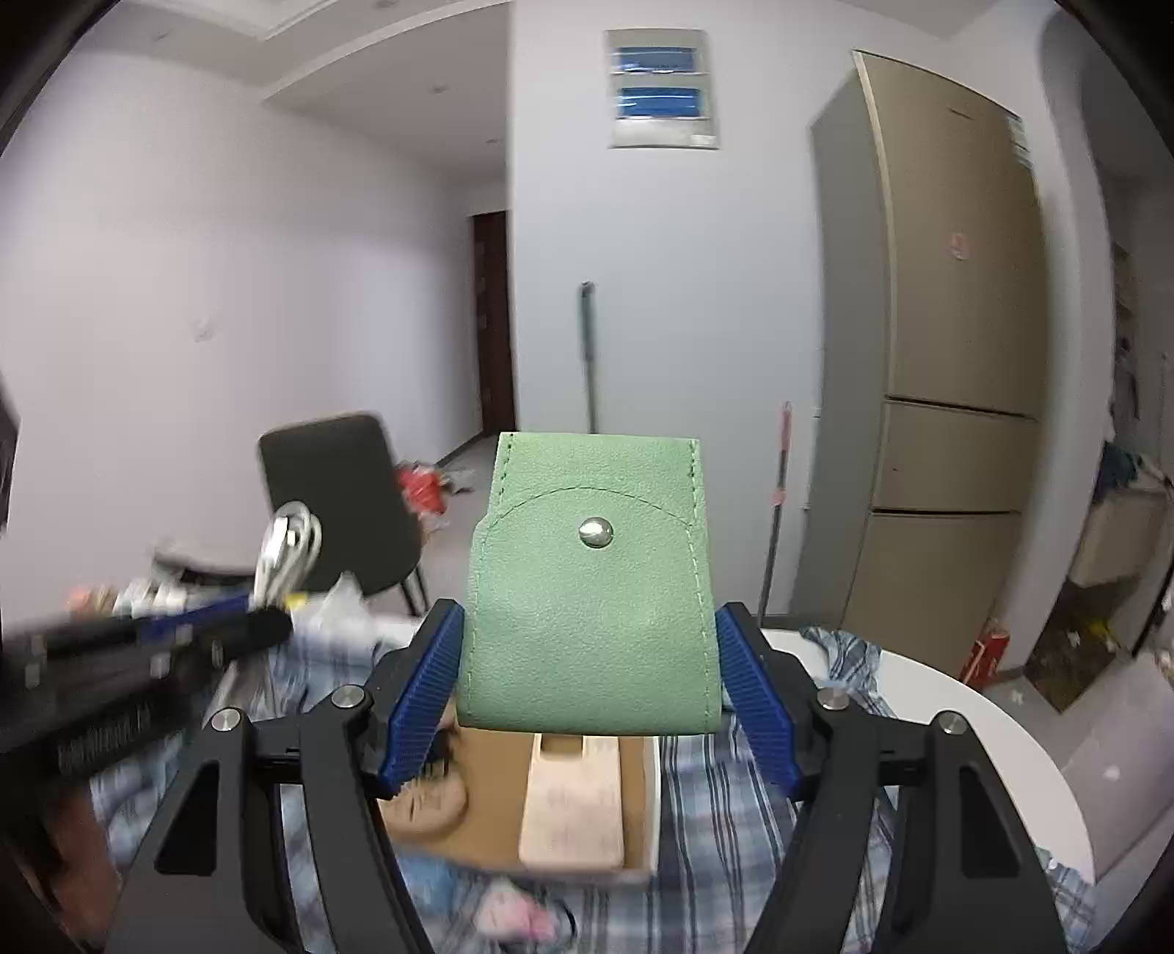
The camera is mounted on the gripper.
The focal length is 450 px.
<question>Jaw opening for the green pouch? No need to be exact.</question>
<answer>about 68 mm</answer>
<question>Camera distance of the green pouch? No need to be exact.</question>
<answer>about 114 mm</answer>
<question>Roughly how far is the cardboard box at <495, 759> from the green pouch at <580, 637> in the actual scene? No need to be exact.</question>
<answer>about 304 mm</answer>
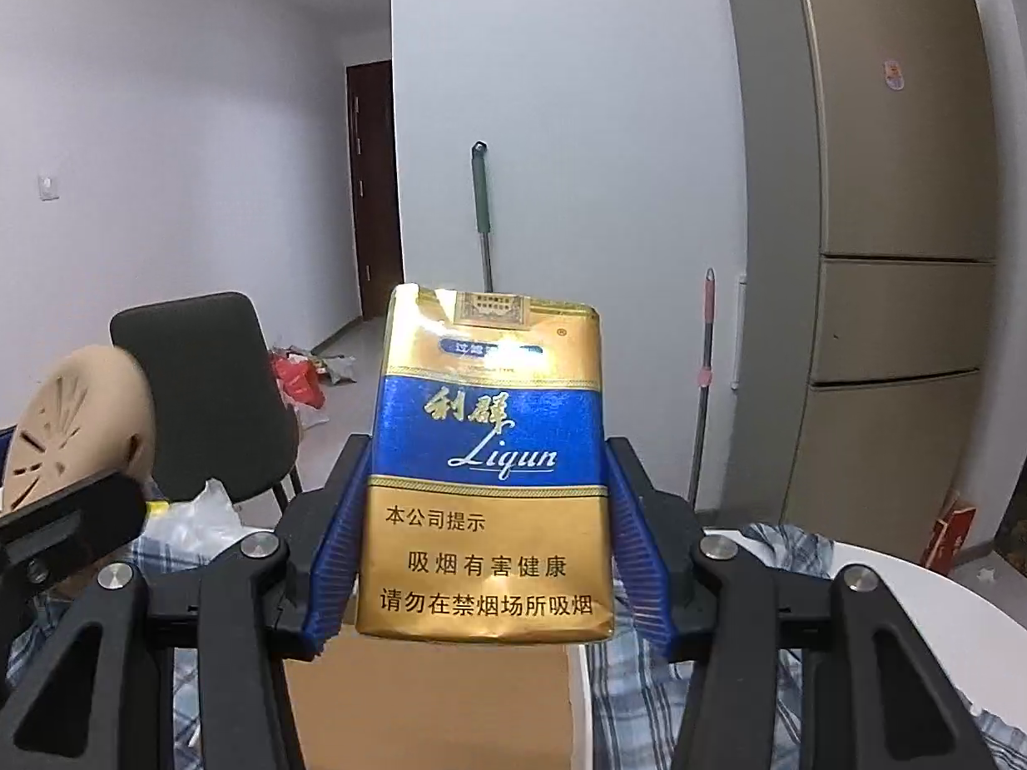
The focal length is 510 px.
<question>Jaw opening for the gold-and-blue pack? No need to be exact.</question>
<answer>about 50 mm</answer>
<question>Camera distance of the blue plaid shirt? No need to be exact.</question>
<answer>about 287 mm</answer>
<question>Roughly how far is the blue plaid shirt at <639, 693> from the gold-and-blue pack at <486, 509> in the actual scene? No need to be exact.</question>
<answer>about 323 mm</answer>
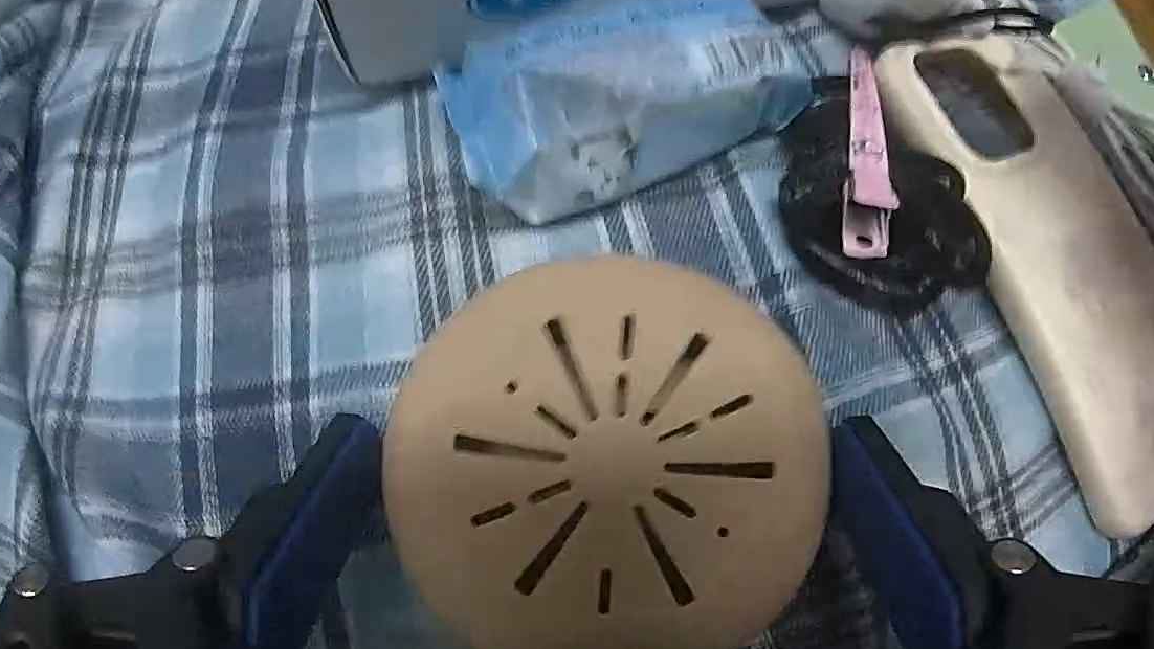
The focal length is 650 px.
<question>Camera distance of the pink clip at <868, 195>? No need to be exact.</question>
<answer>about 119 mm</answer>
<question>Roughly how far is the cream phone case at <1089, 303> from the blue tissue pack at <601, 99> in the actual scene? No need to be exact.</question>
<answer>about 131 mm</answer>
